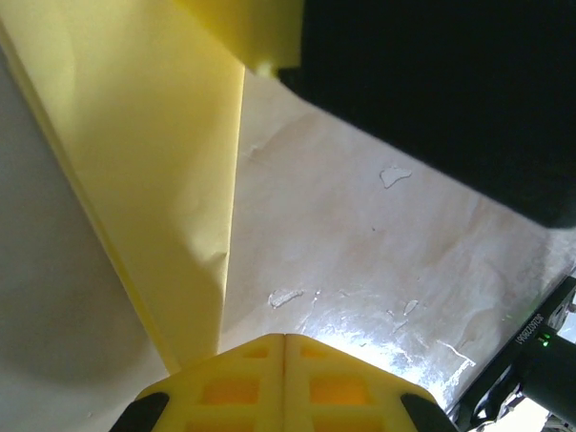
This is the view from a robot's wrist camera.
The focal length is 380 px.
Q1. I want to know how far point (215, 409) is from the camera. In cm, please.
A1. 5.9 centimetres.

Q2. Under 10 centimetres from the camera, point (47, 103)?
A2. Yep.

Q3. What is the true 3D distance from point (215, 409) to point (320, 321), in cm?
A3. 7.1 centimetres.

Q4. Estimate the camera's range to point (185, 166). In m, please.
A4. 0.075 metres.

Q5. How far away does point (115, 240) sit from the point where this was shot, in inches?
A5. 2.8 inches.

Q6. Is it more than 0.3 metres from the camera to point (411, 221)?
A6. Nope.

